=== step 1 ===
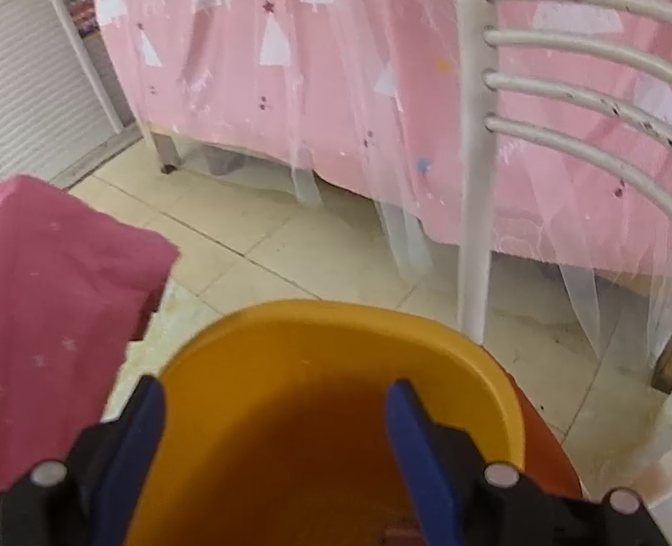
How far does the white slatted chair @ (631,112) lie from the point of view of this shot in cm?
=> 22.4
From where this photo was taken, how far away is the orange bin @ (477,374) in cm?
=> 22.0
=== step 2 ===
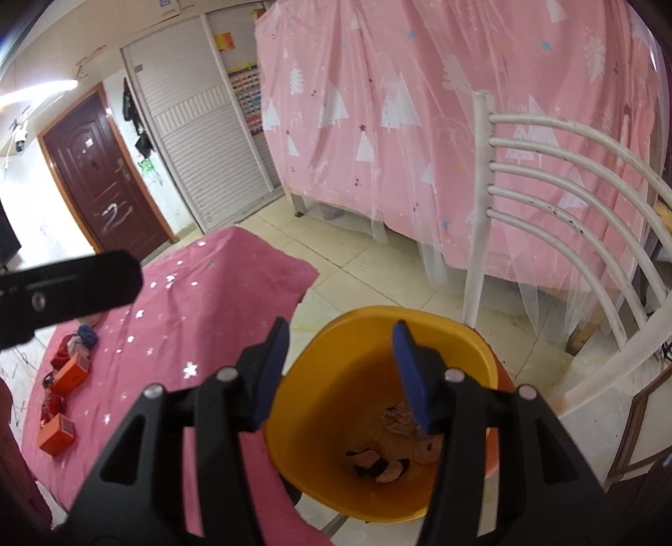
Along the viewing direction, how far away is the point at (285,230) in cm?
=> 187.1
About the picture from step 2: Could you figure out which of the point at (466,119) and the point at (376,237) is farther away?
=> point at (376,237)
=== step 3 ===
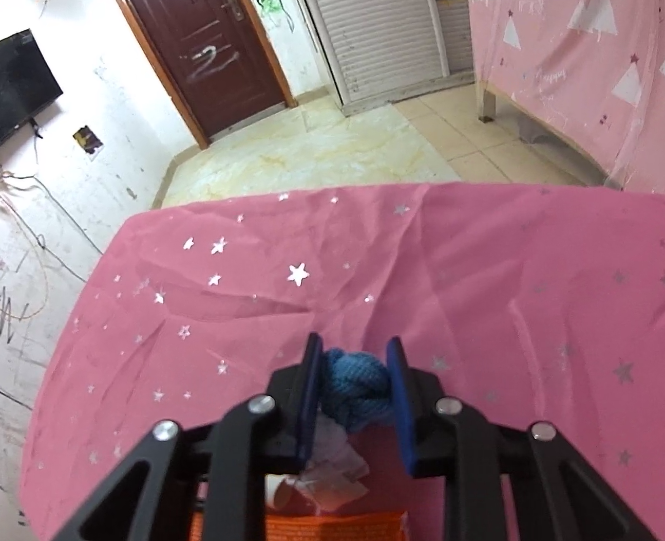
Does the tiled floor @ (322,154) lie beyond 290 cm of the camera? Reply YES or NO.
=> NO
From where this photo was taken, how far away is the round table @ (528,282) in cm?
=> 13.3
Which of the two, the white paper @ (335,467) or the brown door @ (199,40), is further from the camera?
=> brown door
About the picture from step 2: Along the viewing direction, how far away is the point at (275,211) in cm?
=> 218.3
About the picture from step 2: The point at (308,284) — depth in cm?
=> 39.0
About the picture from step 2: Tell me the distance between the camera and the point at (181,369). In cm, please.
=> 16.4
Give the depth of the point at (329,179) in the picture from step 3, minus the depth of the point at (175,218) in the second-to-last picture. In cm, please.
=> -81.0
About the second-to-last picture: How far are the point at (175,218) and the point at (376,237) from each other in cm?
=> 229.3
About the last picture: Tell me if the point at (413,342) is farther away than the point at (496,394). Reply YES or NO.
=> YES
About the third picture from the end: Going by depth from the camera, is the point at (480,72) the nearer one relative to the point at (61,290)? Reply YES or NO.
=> NO
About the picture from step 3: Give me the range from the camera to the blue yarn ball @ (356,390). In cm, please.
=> 10.5
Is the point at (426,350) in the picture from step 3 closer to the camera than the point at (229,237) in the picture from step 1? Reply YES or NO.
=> YES
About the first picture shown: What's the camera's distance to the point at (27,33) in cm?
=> 151.1
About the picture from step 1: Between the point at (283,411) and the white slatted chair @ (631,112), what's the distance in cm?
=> 32.4
